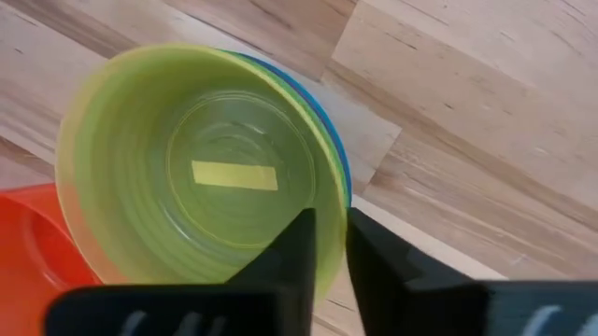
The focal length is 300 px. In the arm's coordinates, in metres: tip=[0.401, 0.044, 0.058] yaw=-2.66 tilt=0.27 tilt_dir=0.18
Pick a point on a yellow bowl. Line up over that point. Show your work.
Yellow bowl: pixel (196, 168)
Where the gripper would land: (353, 172)
Error right in the image ≈ -0.076 m
Error up in the image ≈ 0.005 m
Image right, in the arm's axes = (cos(yaw), sin(yaw)) = (cos(-2.66), sin(-2.66)) = (-0.886, -0.463)
Image up, in the arm's axes = (-sin(yaw), cos(yaw)) = (0.463, -0.886)
Move = error right × image right + error up × image up = -0.076 × (-0.886, -0.463) + 0.005 × (0.463, -0.886) = (0.070, 0.031) m
New position = tip + move = (0.401, 0.044) + (0.070, 0.031) = (0.471, 0.075) m
Length of the move = √(0.070² + 0.031²) = 0.077 m
Lined up before moving (within 0.02 m)? 0.077 ≥ 0.02, so no
